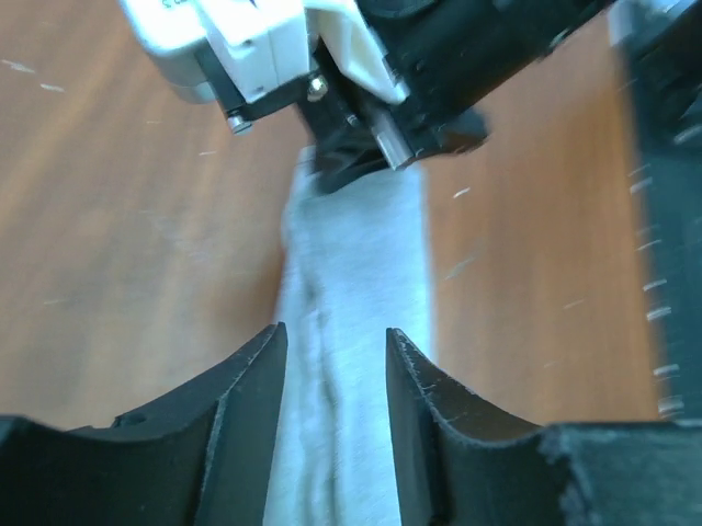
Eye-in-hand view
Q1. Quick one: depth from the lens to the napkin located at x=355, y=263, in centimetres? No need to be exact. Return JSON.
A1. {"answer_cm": 25}

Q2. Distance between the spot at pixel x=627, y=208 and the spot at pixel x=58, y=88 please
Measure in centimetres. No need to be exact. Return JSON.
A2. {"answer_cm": 43}

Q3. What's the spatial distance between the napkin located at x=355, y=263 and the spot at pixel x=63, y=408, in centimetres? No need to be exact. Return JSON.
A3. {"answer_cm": 16}

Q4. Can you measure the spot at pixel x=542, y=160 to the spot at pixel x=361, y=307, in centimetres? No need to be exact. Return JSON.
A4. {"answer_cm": 22}

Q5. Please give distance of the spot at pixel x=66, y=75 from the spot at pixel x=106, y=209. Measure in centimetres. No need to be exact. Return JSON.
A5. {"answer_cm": 10}

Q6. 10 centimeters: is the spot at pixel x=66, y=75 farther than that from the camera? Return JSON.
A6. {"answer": true}

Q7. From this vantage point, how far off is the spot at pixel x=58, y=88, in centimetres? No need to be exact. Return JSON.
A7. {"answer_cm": 25}

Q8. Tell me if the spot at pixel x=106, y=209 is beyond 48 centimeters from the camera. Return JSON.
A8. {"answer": false}

